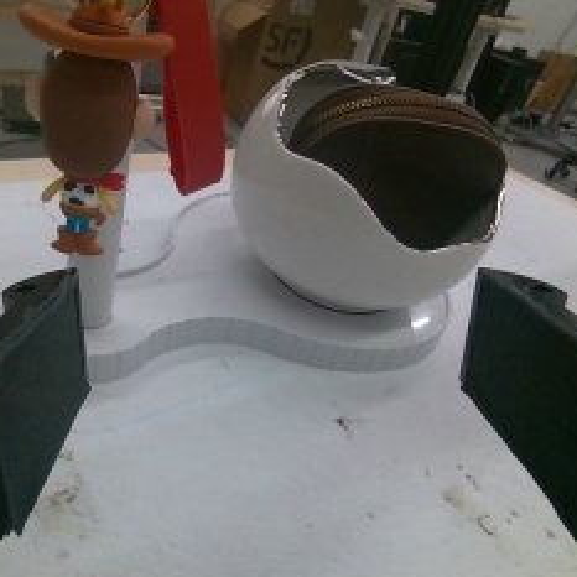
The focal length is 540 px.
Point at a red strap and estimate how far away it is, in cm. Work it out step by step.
Position in the image: (189, 95)
Edge pixels: (164, 98), (221, 92)
Size in the image = sqrt((221 - 164)^2 + (98 - 92)^2) = 57 px
True size ≈ 2.0 cm
Depth = focal length * true size / size in the image = 540 * 2.0 / 57 = 18.9 cm
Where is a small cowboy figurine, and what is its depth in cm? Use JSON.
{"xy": [85, 117], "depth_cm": 14.5}
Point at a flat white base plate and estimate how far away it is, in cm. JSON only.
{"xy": [286, 345], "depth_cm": 25.8}
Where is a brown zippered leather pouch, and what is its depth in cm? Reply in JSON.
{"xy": [397, 154], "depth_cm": 23.8}
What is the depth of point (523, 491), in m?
0.224
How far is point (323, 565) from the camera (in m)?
0.177
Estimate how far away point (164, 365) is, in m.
0.238
